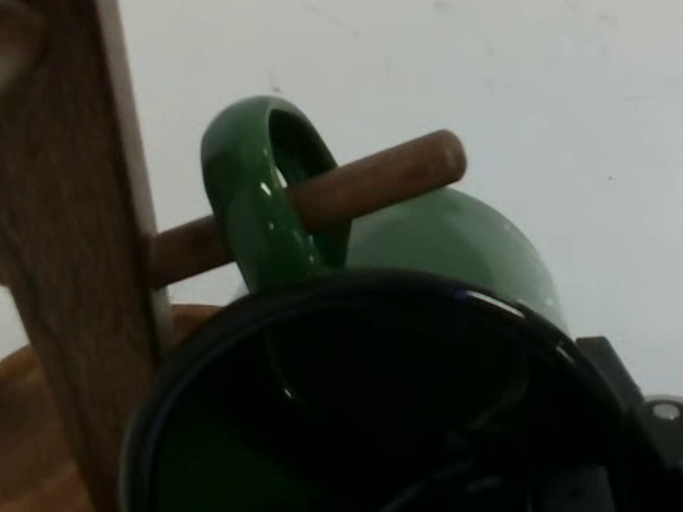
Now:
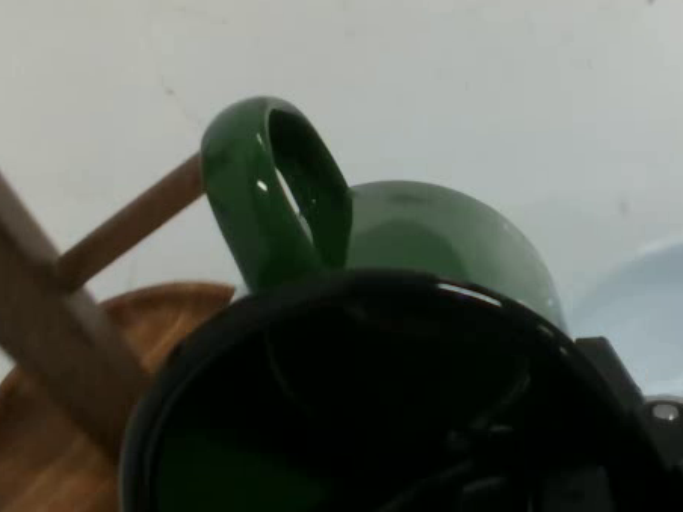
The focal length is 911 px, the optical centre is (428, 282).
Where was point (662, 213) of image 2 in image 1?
out of view
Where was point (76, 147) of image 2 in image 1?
[151, 118]
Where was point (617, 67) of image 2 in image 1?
out of view
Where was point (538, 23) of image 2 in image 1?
out of view
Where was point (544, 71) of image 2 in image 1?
out of view
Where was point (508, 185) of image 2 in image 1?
[641, 302]
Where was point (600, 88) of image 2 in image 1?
out of view
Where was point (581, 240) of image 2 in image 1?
out of view
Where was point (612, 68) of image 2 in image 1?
out of view
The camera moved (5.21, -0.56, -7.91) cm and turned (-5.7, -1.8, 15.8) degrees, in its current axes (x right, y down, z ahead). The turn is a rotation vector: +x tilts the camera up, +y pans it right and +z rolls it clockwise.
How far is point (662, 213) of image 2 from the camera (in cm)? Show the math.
Match in image 1: out of view, so can't triangulate
Depth by eye ≈ 43.1 cm
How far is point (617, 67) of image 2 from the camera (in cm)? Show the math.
Match in image 1: out of view, so can't triangulate
Depth by eye ≈ 48.1 cm
